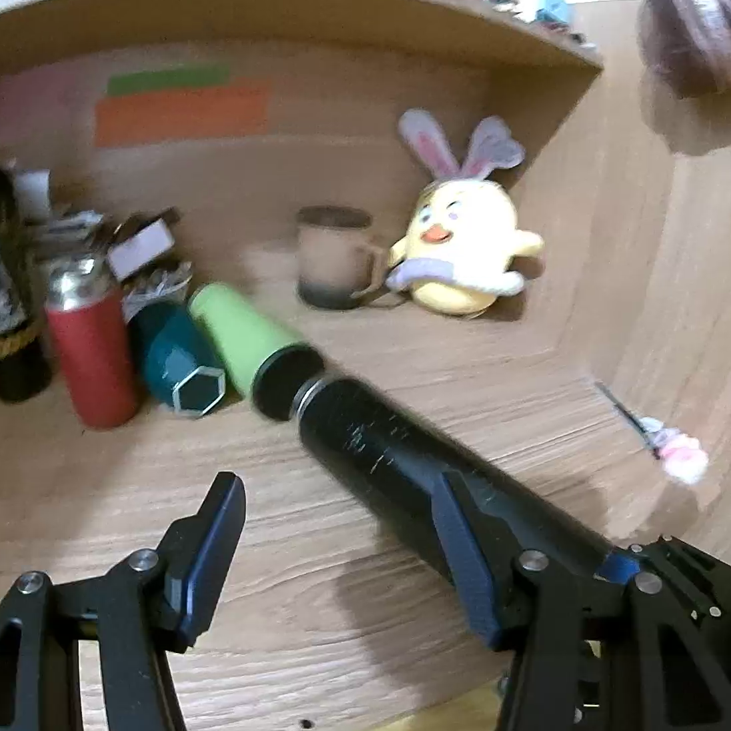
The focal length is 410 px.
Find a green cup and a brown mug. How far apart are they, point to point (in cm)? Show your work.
Green cup: at (269, 363), depth ~ 28.8 cm
Brown mug: at (339, 260), depth ~ 46.3 cm
Offset in the image plane ~ 13.6 cm
Depth offset = 46.3 - 28.8 = 17.5 cm
Straight-line distance = sqrt(offset in the image plane**2 + depth offset**2) = sqrt(13.6**2 + 17.5**2) = 22.2 cm
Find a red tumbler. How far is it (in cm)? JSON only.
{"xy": [83, 302], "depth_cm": 23.8}
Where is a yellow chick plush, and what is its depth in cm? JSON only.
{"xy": [454, 254], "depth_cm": 44.8}
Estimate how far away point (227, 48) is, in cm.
35.2
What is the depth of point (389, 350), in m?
0.43
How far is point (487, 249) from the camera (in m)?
0.44
